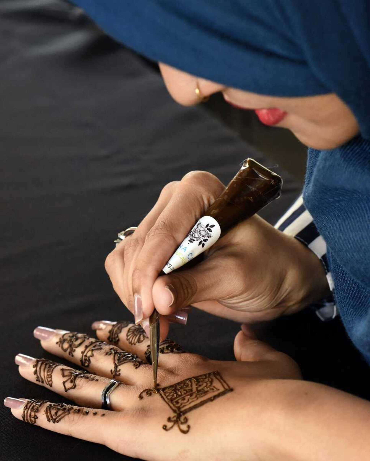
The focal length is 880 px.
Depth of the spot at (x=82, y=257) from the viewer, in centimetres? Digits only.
64.1

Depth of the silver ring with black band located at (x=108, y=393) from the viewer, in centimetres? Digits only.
52.5

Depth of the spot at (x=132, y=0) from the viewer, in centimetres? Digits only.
41.0

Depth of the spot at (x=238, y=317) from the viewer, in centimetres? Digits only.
57.5

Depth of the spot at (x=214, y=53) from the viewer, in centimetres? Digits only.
41.0

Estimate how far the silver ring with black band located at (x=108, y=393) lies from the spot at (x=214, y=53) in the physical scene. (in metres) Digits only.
0.221

